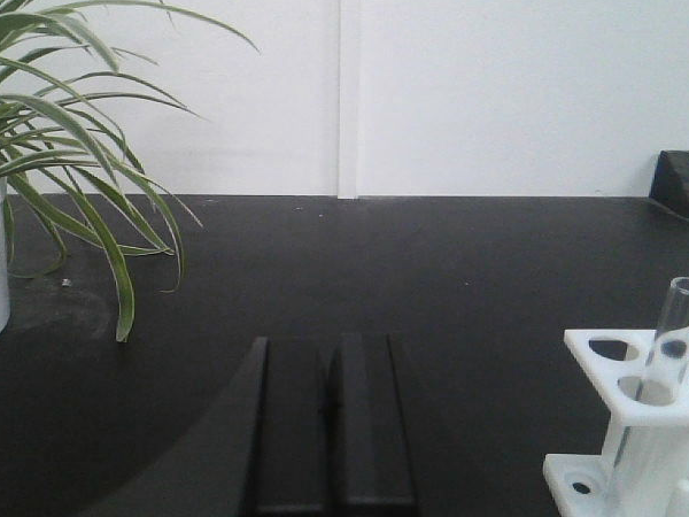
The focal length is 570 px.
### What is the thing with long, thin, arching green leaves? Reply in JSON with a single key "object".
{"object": "plant"}

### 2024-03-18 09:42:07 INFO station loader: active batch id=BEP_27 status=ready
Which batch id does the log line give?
The batch id in the log line is BEP_27.

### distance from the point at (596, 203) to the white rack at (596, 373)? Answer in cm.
~57.2 cm

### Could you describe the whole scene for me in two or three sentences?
A dark, mostly empty tabletop stands in front of a plain white wall. A leafy green plant arches in from the left, and a white rack holding a clear tube sits at the right edge. Dark gripper fingers reach in from the bottom of the view.

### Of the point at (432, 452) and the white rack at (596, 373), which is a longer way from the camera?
the white rack at (596, 373)

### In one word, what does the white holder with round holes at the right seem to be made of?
Plastic

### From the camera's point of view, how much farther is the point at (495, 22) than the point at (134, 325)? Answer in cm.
~24.3 cm

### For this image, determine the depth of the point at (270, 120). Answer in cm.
~75.8 cm

